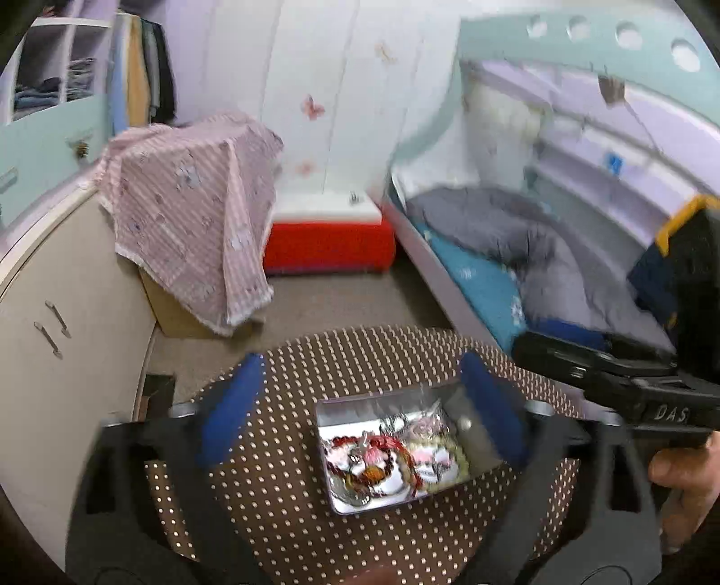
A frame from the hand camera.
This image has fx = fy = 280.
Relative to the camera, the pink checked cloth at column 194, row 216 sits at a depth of 72.9 centimeters.
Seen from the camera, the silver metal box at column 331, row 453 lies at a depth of 21.6 centimeters.
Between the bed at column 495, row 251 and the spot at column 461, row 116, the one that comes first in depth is the bed at column 495, row 251.
